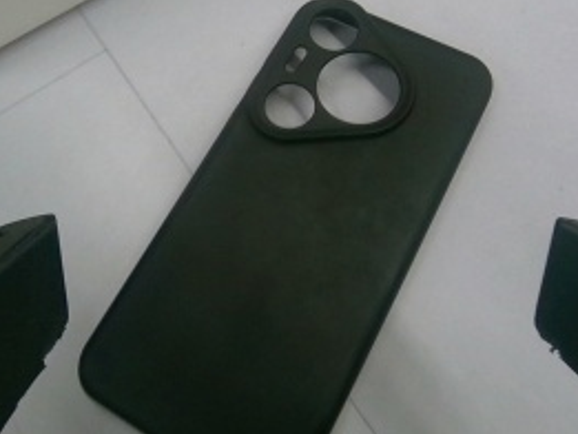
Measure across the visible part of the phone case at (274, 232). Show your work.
True size ≈ 7.6 cm
Edges: (185, 190), (397, 291)
Apparent size = √((397 - 185)² + (291 - 190)²) = 235 px
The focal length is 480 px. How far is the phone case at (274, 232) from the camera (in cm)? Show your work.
Distance = focal length · true size / apparent size = 480 · 7.6 / 235 = 15.5 cm
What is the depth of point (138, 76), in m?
0.19
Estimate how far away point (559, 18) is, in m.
0.19
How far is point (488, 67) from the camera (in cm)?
18.1
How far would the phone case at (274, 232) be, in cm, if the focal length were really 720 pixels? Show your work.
Distance = focal length · true size / apparent size = 720 · 7.6 / 235 = 23.3 cm
